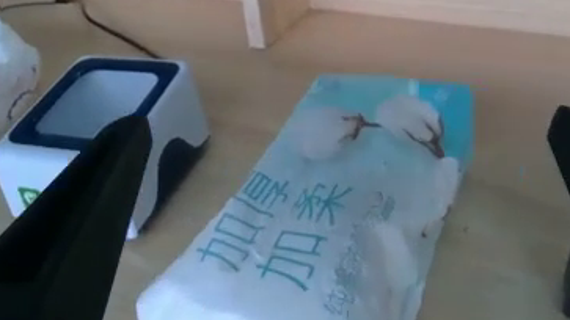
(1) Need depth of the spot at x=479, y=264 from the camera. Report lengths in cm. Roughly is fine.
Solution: 28cm
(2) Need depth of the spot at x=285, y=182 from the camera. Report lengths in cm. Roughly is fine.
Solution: 24cm
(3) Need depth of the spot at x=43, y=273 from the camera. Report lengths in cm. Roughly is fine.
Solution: 8cm
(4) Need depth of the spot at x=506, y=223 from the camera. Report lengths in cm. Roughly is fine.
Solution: 30cm
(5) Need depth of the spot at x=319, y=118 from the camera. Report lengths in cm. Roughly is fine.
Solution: 28cm
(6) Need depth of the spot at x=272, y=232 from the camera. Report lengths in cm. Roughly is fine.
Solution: 22cm
